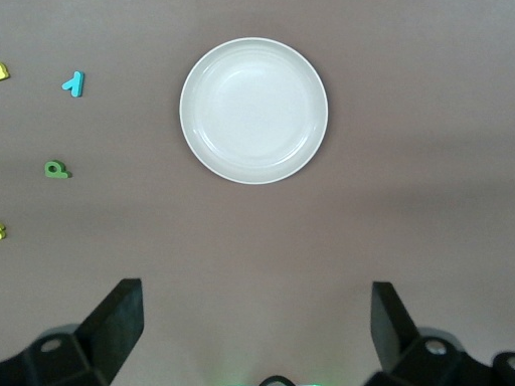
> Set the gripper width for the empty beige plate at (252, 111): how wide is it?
0.200m
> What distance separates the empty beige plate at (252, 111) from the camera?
0.544m
